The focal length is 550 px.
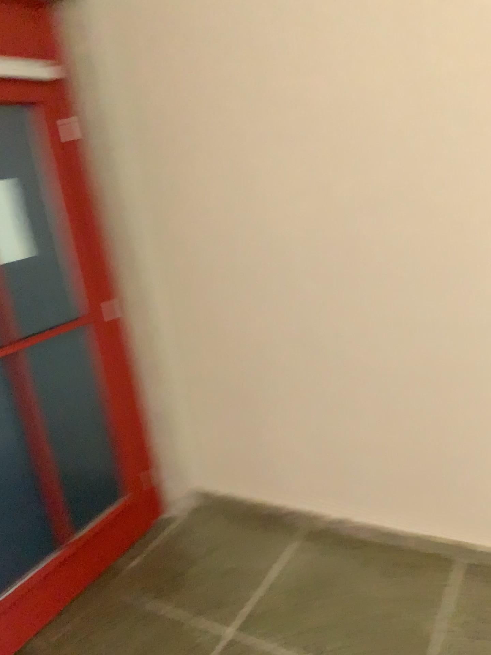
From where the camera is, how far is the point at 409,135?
183 cm

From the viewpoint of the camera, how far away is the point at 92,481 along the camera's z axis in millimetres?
2453

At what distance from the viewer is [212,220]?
7.66ft

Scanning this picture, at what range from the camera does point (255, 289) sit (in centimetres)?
232

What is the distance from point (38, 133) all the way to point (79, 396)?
1102mm

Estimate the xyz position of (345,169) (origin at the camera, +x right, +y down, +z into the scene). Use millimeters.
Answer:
(364, -547, 1972)

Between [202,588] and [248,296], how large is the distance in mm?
1217

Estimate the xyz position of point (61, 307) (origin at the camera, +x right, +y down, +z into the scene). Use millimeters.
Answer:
(-766, -56, 2287)

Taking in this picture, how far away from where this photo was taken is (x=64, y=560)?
7.40 feet

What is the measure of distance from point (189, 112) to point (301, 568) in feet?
6.33

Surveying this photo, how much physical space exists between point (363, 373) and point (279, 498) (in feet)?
2.68

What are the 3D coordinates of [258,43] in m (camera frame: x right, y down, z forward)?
(0.05, -1.01, 2.00)

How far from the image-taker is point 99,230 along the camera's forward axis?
7.99 feet

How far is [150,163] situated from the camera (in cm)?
241

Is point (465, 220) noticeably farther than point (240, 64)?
No

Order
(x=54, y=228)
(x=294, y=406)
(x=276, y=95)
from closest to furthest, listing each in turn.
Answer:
1. (x=276, y=95)
2. (x=54, y=228)
3. (x=294, y=406)

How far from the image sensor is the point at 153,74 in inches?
89.1

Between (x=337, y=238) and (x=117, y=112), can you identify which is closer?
(x=337, y=238)

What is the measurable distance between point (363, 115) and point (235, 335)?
3.48 feet

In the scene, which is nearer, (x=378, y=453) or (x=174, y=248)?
(x=378, y=453)

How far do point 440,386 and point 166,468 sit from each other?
1.47 m

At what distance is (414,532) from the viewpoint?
2268 mm

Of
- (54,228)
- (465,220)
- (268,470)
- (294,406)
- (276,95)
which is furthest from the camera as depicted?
(268,470)
